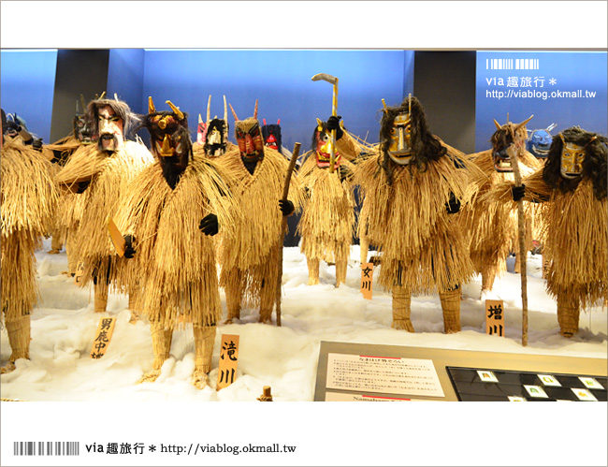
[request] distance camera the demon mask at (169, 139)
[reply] 11 ft
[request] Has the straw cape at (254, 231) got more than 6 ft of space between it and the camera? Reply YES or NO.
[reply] YES
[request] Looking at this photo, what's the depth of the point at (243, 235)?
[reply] 12 ft
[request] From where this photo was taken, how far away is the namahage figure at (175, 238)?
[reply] 11 ft
